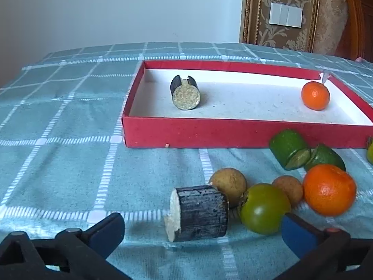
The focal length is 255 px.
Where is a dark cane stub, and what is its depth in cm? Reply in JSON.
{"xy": [184, 94], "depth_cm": 29.6}
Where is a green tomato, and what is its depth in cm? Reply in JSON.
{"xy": [263, 208], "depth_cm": 15.5}
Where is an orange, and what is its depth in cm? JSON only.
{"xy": [315, 95], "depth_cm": 32.9}
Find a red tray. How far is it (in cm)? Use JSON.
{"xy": [244, 141], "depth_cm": 24.6}
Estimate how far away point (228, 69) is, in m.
0.392
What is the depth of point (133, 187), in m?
0.202
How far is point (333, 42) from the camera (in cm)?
114.7
